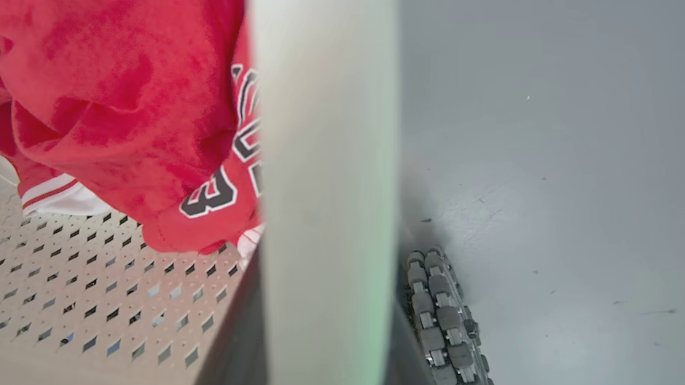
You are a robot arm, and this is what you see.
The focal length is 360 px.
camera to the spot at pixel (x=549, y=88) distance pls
About 400 mm
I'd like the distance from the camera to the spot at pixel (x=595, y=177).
About 425 mm
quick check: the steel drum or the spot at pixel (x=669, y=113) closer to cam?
Not in this picture
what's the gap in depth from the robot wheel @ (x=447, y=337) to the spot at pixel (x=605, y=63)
About 69 mm
